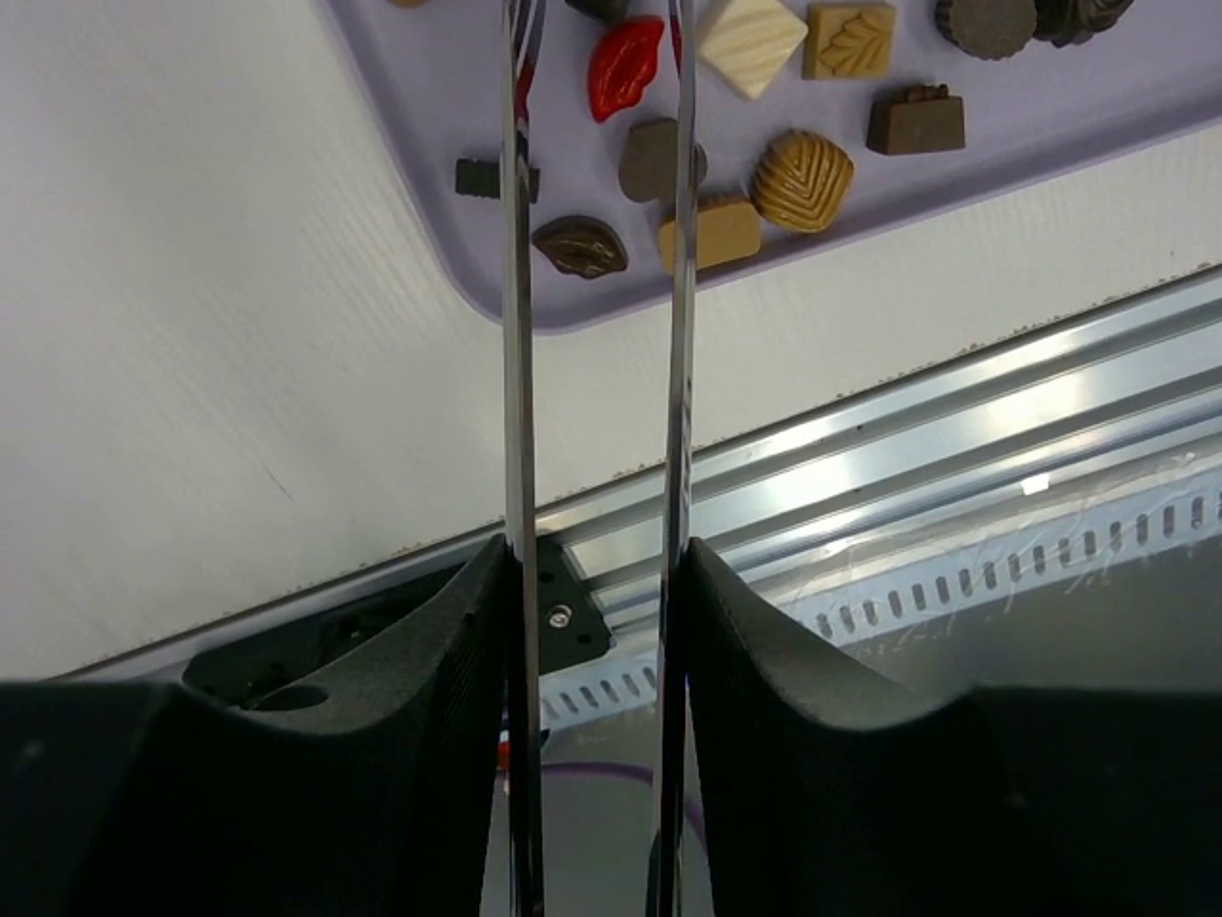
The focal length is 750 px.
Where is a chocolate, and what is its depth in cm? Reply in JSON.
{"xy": [583, 247], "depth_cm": 24.4}
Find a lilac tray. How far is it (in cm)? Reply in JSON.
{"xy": [1051, 113], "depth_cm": 23.3}
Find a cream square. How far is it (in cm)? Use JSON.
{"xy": [749, 39], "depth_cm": 20.8}
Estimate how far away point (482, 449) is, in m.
0.300
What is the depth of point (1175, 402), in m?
0.293
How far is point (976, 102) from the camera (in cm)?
23.1
